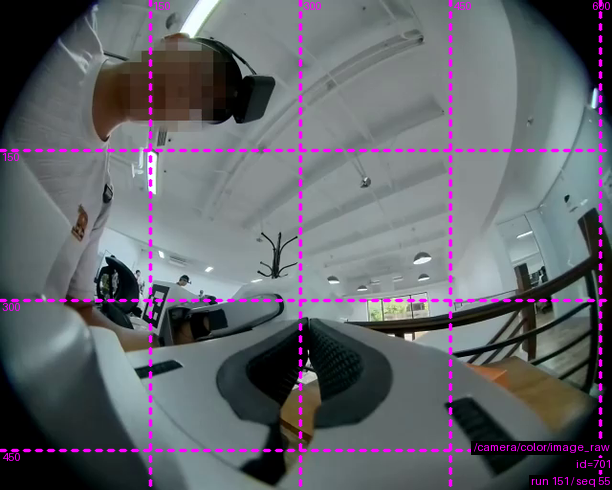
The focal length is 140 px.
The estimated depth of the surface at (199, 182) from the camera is 2.95 metres.
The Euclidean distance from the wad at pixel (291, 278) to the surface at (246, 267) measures 7.85 metres.
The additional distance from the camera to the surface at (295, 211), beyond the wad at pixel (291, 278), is 4.22 metres.
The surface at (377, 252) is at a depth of 6.07 metres.
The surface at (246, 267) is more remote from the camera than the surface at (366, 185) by 4.97 metres.
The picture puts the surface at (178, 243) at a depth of 5.25 metres.
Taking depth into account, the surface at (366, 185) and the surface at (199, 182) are 3.83 metres apart.
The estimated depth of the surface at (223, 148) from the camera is 2.32 metres.
